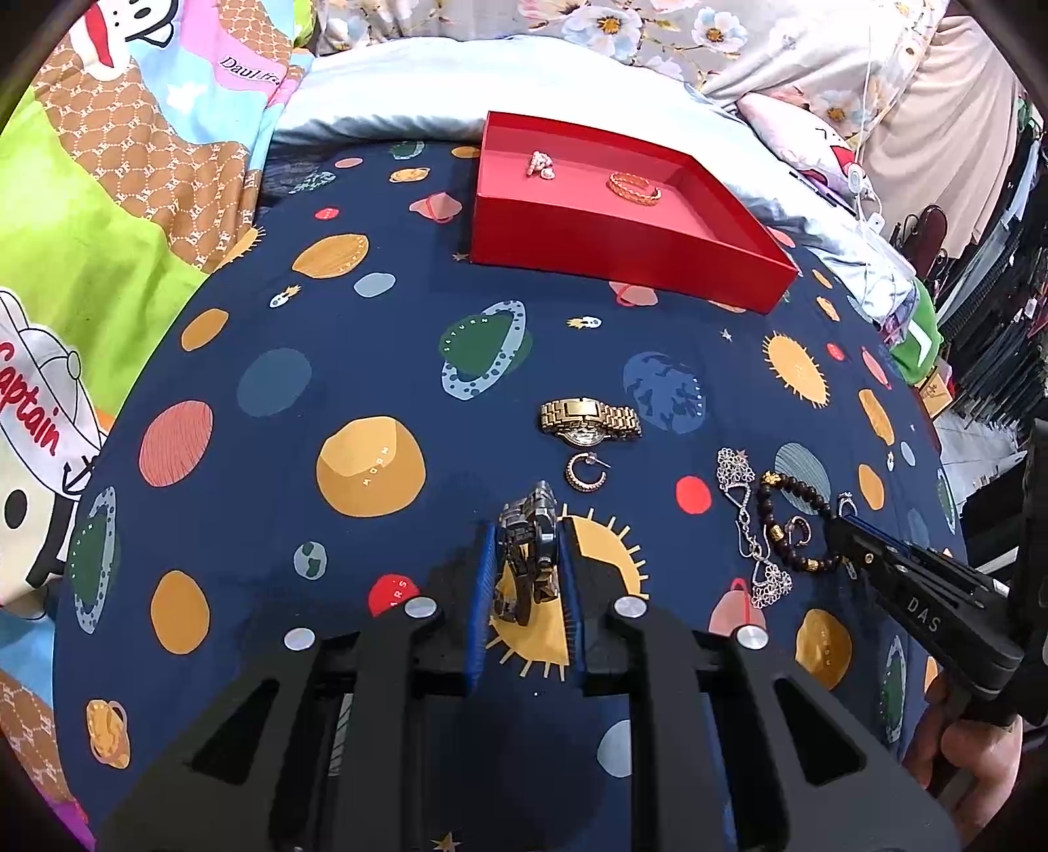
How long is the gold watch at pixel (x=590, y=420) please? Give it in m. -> Roughly 0.048 m.
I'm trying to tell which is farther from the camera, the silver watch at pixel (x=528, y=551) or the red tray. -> The red tray.
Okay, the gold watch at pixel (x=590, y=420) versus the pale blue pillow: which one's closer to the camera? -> The gold watch.
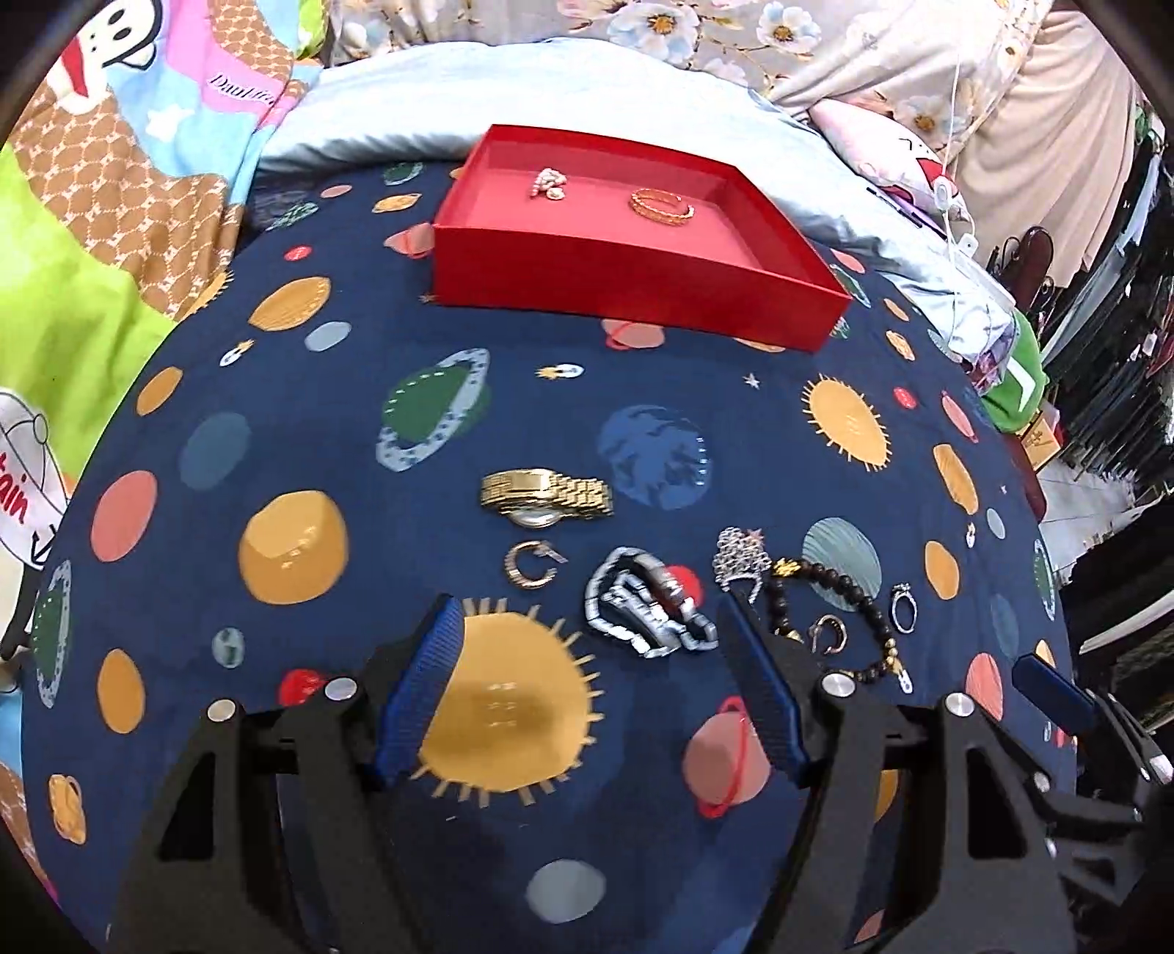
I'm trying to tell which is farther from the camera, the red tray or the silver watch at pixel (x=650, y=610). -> The red tray.
